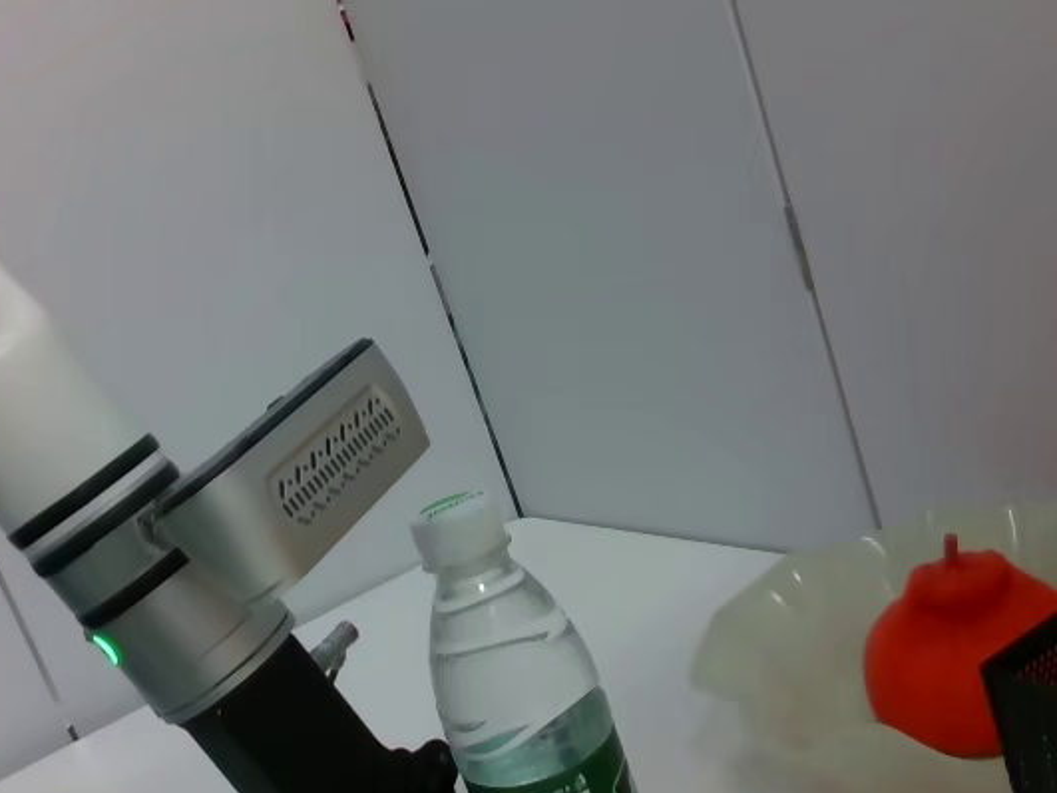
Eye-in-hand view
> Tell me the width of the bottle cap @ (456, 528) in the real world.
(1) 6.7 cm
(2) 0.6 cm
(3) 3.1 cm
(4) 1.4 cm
(3) 3.1 cm
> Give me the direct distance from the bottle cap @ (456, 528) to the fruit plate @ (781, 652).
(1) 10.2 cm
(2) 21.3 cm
(2) 21.3 cm
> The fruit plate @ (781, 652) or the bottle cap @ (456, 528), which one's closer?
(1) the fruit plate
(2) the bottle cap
(2) the bottle cap
